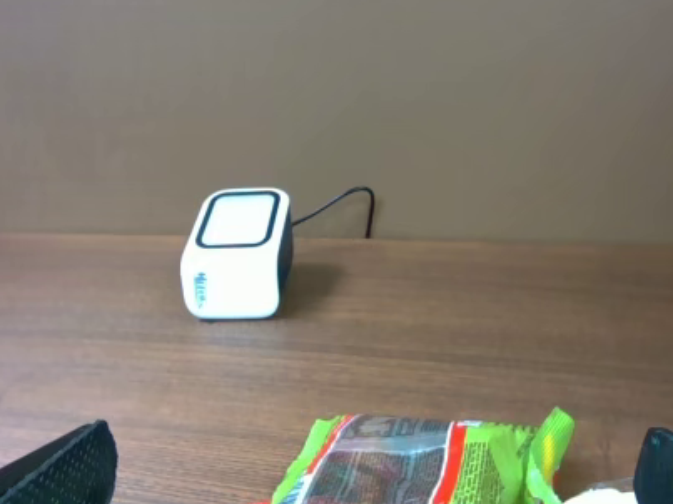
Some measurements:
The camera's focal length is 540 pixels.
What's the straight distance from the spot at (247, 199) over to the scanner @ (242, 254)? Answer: approximately 8.3 cm
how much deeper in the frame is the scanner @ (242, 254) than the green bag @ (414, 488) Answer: approximately 24.1 cm
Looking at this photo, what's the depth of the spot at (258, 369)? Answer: approximately 43.6 cm
